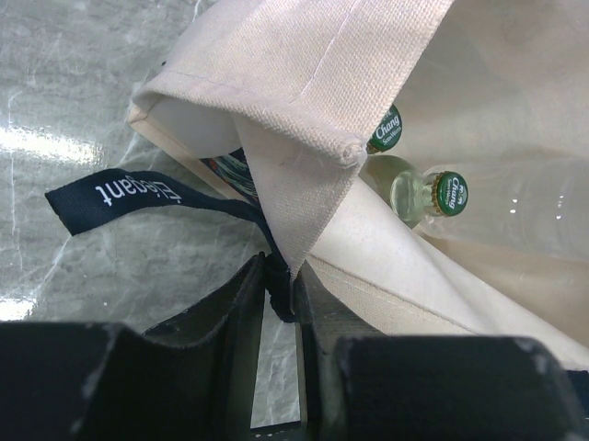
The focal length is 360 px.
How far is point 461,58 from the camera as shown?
0.806 feet

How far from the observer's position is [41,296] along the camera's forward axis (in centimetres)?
25.9

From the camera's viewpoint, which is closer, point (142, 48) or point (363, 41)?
point (363, 41)

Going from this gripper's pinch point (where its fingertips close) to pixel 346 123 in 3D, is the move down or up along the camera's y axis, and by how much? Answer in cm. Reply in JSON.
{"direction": "up", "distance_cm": 4.4}

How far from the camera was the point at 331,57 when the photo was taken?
0.101 metres

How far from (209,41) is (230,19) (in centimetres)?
1.1

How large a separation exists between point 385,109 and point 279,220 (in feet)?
0.161

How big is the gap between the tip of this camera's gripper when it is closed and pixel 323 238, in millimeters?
22

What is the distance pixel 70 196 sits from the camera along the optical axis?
0.263 meters

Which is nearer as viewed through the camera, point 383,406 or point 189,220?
point 383,406

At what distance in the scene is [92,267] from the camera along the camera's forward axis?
0.899ft

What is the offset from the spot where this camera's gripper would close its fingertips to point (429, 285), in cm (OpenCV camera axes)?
(7.0, 1.2, 2.1)

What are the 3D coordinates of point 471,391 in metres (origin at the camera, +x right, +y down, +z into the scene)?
(0.015, 0.015, 0.031)

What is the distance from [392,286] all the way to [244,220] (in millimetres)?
193

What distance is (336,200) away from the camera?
103mm

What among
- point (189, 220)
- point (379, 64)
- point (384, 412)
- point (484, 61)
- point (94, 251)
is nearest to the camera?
point (384, 412)

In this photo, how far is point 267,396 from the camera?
347mm

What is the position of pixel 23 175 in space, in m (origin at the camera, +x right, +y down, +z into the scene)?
(-0.191, -0.033, 0.253)

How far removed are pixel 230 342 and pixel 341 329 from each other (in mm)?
24

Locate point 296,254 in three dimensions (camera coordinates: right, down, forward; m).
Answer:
(0.001, 0.011, 0.123)

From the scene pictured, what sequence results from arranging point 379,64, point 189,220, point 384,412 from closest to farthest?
point 384,412, point 379,64, point 189,220

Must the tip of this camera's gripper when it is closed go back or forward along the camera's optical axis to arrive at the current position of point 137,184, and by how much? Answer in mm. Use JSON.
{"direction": "forward", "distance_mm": 131}

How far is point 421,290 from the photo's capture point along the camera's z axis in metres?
0.167

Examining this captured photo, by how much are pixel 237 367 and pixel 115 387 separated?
4.9 cm

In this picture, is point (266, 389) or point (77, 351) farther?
point (266, 389)

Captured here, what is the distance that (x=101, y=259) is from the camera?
277 mm

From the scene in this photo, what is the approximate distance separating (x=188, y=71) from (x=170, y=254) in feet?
0.659
